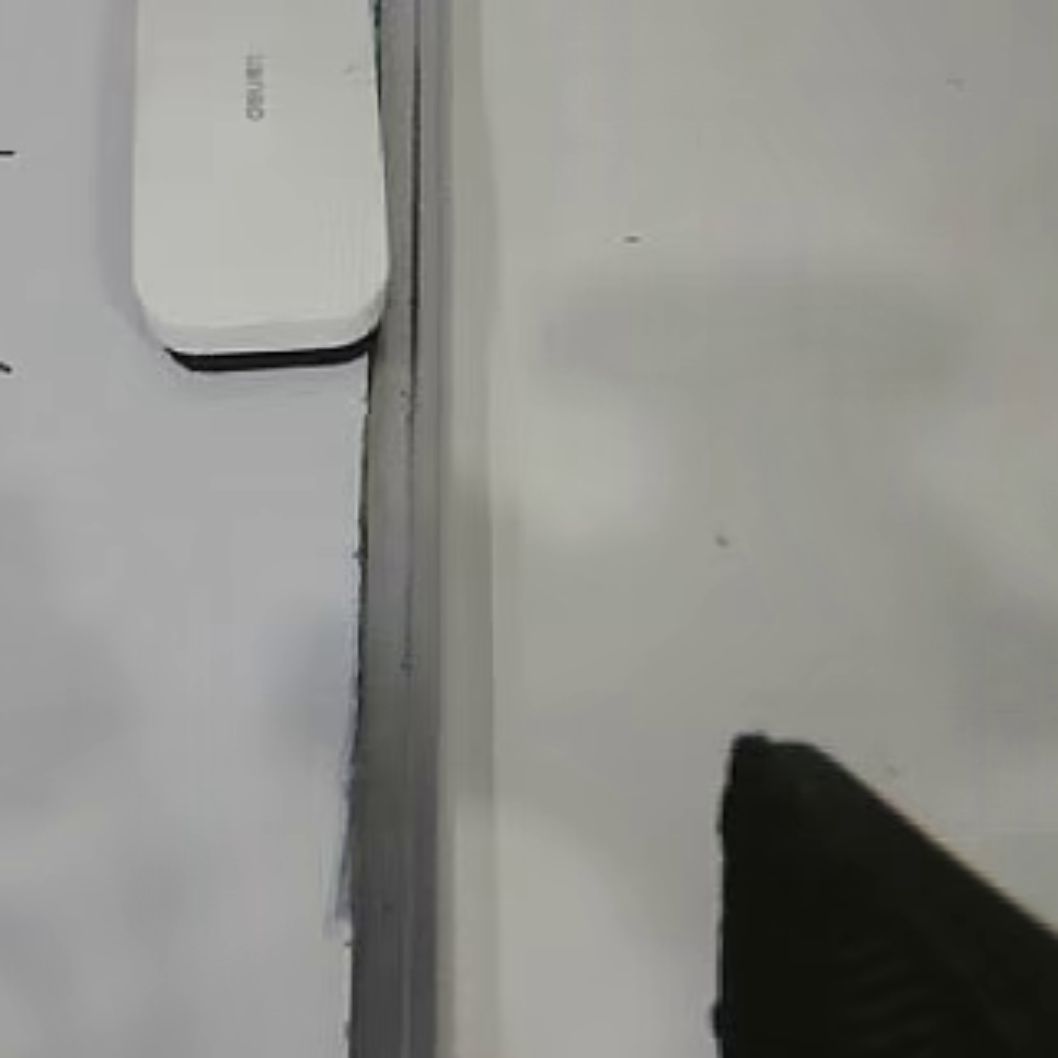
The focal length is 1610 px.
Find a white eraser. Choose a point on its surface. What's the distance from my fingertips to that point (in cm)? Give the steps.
Where the fingertips would meet: at (307, 849), depth ≈ 12.1 cm
White eraser: at (261, 192), depth ≈ 41.2 cm
Forward = object depth - fingertip depth = 41.2 - 12.1 = 29.1 cm
Right of the fingertips ≈ -1.5 cm
Down from the fingertips ≈ -10.7 cm
Straight-line distance = sqrt(forward^2 + right^2 + down^2) = sqrt(29.1^2 + (-1.5)^2 + (-10.7)^2) = 31.0 cm
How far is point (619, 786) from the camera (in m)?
0.364
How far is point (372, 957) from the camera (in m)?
0.342
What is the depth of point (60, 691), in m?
0.370
